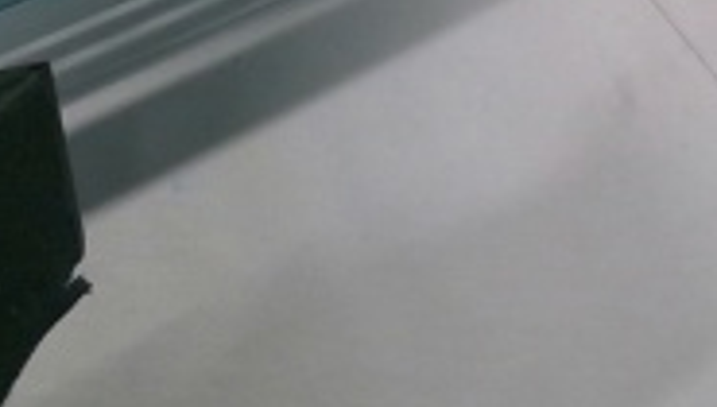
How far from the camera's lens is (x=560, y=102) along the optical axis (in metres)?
0.152

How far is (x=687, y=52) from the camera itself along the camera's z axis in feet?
0.520

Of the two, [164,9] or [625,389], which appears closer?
[625,389]

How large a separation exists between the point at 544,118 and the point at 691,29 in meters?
0.038

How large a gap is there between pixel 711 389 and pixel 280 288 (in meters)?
0.072

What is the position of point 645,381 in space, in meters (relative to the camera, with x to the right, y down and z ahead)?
(0.047, 0.029, 0.134)

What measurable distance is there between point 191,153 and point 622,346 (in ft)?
0.257

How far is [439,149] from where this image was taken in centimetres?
14.7

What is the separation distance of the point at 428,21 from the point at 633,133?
4.4cm

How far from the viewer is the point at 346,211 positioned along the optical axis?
0.142 meters

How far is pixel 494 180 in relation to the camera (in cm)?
14.6

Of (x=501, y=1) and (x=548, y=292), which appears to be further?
(x=501, y=1)

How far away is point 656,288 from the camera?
0.140 m

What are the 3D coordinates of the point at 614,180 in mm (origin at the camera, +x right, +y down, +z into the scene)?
(46, -4, 147)

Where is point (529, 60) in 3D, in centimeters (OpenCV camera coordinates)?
(3.2, -2.7, 15.5)

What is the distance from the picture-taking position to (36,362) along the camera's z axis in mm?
129

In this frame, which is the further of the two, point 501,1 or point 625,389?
point 501,1

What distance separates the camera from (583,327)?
0.448ft

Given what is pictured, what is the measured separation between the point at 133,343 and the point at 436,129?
61 mm

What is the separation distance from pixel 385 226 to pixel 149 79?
0.159 ft

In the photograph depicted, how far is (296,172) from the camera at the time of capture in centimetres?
14.4
